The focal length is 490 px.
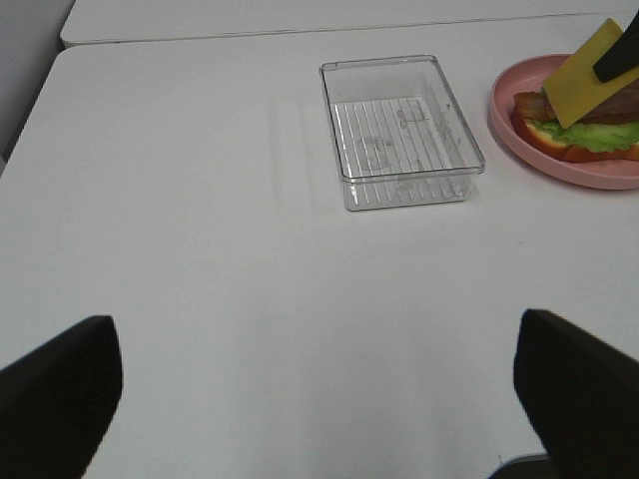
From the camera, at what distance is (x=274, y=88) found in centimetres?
61.2

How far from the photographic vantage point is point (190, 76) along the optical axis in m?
0.631

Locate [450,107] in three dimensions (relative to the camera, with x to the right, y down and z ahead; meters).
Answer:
(0.139, -0.115, 0.516)

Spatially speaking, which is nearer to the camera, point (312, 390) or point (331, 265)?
point (312, 390)

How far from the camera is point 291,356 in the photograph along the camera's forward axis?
0.380 metres

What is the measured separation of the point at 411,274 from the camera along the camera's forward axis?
429 millimetres

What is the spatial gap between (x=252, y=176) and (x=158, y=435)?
26.0cm

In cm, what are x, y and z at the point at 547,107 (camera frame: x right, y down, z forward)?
(24.0, -11.6, 52.0)

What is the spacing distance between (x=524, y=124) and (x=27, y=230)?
0.505 meters

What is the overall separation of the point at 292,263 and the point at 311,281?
2.6 centimetres

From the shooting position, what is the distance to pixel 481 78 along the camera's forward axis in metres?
0.622

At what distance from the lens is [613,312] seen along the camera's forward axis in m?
0.403

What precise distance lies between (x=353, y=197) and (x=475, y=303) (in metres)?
0.147

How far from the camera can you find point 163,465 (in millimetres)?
331

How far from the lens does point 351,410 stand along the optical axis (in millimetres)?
352

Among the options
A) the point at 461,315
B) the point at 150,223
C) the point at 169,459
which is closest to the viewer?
the point at 169,459

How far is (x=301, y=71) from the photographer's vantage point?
636mm

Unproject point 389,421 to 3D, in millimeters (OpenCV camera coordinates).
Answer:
(51, 143, 347)

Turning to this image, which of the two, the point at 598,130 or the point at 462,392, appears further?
the point at 598,130

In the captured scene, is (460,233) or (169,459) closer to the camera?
(169,459)

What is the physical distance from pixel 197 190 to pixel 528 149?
33.7 cm

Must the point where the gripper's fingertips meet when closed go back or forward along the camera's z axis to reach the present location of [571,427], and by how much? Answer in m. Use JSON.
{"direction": "back", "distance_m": 0.021}

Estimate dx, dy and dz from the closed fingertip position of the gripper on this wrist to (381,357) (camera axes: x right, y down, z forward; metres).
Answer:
(0.049, 0.076, 0.258)

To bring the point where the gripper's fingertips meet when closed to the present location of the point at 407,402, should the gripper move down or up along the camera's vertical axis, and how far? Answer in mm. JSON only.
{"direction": "down", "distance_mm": 101}

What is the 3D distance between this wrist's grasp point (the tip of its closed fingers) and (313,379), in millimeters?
263

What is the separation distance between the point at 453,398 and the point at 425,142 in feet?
0.934

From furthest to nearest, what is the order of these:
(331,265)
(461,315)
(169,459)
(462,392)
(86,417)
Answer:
(331,265) → (461,315) → (462,392) → (169,459) → (86,417)
